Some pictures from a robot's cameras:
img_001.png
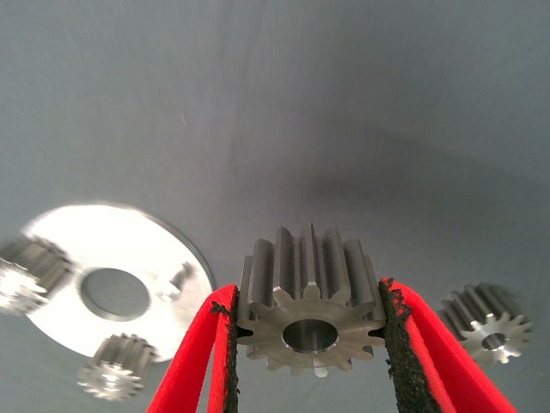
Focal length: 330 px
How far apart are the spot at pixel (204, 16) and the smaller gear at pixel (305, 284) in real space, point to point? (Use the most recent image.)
Approximately 5.9 inches.
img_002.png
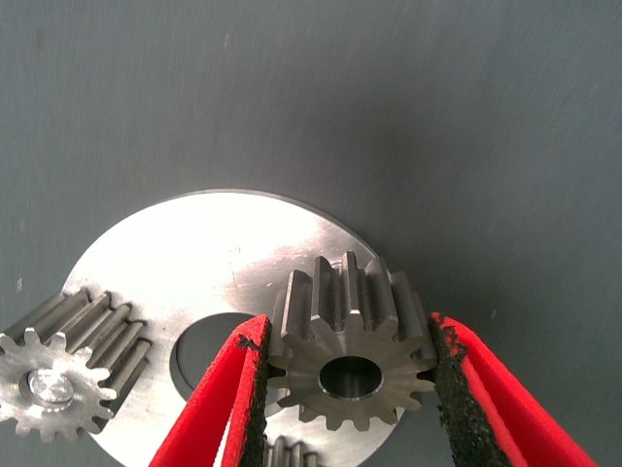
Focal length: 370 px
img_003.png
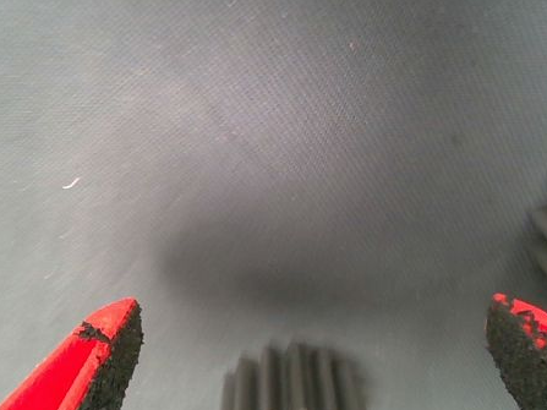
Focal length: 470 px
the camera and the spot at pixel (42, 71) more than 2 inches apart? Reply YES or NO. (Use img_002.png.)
YES.
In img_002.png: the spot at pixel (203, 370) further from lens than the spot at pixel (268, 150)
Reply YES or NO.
YES.
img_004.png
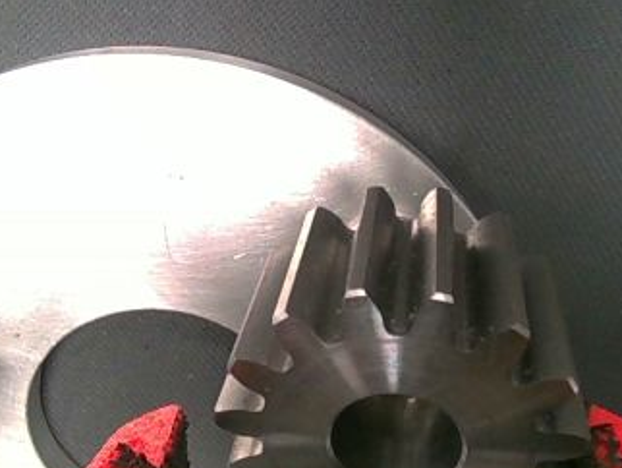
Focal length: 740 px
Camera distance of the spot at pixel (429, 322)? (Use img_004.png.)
Approximately 3.0 inches.
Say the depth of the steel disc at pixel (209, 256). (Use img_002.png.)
Approximately 5.0 inches.
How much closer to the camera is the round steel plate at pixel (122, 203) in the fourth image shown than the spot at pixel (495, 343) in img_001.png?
5.1 inches.
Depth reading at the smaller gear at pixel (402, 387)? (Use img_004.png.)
Approximately 3.2 inches.
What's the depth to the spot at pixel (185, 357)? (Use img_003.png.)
Approximately 5.1 inches.
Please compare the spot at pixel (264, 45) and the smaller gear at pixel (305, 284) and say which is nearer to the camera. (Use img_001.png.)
The smaller gear at pixel (305, 284).
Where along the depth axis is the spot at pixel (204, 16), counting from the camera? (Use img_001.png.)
Approximately 6.5 inches.
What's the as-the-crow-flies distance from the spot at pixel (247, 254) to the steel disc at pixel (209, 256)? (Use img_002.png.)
Approximately 0.5 inches.
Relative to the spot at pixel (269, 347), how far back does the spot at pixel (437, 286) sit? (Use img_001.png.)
Approximately 5.8 inches.
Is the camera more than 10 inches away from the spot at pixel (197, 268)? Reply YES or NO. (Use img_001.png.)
NO.
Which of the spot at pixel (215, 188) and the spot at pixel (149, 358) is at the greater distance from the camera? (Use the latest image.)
The spot at pixel (149, 358).
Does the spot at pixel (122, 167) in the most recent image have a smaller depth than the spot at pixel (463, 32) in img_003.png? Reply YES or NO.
NO.
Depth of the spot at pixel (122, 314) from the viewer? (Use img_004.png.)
Approximately 5.1 inches.
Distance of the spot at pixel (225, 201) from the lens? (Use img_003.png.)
Approximately 4.1 inches.
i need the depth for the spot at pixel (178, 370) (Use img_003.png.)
Approximately 5.2 inches.
